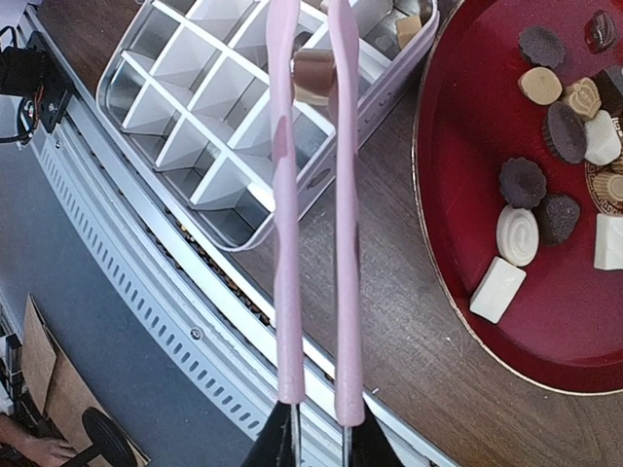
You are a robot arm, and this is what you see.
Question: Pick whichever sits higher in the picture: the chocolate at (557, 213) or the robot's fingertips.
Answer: The chocolate at (557, 213)

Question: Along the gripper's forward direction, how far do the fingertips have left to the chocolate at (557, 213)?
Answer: Around 8.4 cm

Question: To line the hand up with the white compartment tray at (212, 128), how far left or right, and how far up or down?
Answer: Left 6.4 cm / up 6.9 cm

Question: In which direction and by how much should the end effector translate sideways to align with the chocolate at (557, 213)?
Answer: Right 13.7 cm

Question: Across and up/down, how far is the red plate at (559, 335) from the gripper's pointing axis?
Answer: Right 16.5 cm / down 5.0 cm

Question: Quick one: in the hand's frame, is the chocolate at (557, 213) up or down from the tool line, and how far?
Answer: Up 3.4 cm

